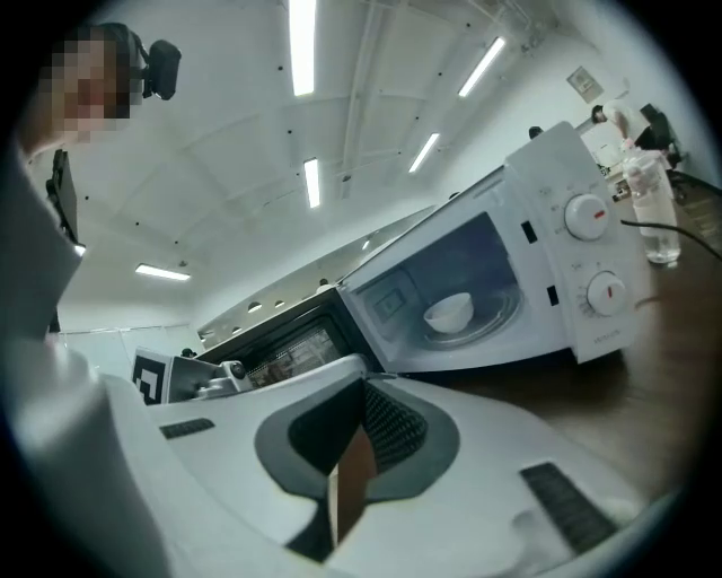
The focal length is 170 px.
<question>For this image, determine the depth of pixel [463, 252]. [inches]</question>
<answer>16.5 inches.</answer>
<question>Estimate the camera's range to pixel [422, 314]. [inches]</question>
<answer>19.3 inches.</answer>
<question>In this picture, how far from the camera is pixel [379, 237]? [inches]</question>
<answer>184.2 inches.</answer>
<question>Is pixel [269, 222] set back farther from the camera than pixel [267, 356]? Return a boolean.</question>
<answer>True</answer>
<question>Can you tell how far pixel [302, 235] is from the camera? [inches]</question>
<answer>155.2 inches.</answer>
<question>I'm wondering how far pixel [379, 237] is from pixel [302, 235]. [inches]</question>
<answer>81.7 inches.</answer>
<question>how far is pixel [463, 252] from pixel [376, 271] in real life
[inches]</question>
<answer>11.5 inches.</answer>
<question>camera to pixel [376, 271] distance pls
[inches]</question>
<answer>11.2 inches.</answer>
